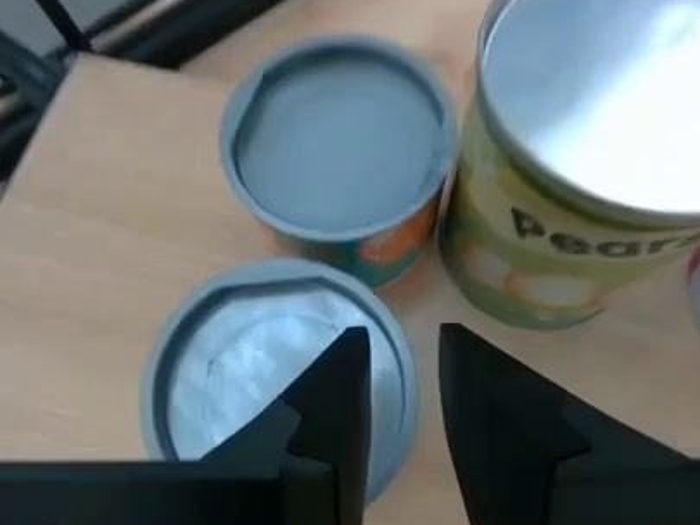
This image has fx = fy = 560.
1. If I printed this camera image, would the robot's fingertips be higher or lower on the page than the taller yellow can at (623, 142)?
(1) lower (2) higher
1
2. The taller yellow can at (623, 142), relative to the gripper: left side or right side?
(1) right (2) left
1
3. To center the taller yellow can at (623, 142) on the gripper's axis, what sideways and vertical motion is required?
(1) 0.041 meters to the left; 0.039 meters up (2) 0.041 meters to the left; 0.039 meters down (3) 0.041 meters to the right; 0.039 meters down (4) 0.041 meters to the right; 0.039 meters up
4
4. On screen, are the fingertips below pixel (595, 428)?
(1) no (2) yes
1
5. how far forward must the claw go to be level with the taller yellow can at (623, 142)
0.009 meters
